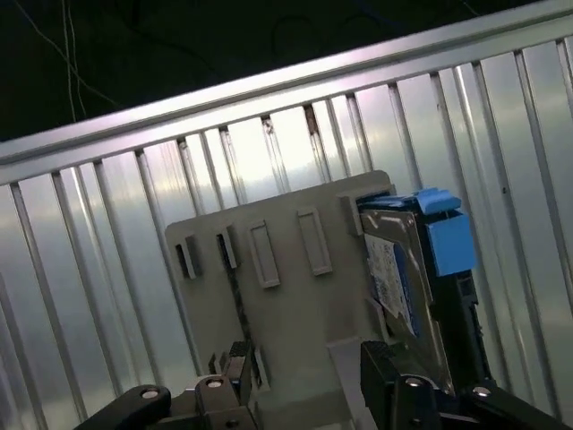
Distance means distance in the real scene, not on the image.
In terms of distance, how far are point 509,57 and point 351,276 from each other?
24.7cm

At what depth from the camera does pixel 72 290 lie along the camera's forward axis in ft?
1.078

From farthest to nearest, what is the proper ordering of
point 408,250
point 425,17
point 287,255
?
point 425,17
point 287,255
point 408,250

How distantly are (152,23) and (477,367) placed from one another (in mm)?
1281

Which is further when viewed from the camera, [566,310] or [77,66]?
[77,66]

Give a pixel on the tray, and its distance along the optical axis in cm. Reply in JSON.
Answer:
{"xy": [286, 305], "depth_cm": 32.2}

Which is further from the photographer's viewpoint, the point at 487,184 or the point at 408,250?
the point at 487,184

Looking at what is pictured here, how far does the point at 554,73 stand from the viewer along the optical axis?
0.322 meters

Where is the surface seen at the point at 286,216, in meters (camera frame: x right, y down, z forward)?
(0.001, -0.002, 0.319)

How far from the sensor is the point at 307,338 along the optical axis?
1.063 ft

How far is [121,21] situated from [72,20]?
0.160 metres

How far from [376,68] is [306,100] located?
2.78 inches

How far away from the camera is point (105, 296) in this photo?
32.9cm

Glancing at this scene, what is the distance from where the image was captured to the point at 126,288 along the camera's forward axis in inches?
12.97

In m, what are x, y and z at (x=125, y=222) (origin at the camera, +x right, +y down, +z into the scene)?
(-0.147, 0.003, 0.327)

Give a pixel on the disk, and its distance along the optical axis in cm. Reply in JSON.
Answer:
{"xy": [403, 270], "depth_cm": 20.7}

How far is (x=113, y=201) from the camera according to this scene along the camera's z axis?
328mm

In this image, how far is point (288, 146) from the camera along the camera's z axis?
1.067 ft

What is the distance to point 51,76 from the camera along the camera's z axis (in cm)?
113.9
